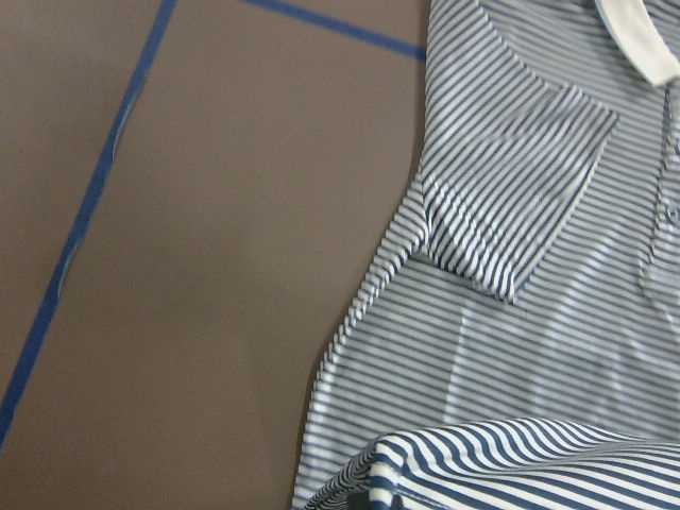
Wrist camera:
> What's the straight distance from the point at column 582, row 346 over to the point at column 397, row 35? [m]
0.266 m
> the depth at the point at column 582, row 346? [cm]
34.8 cm
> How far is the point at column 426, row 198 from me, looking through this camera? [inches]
13.8 in
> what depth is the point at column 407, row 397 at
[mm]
326 mm
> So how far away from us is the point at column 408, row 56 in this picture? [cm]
37.3 cm
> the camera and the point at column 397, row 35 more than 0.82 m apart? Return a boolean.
False
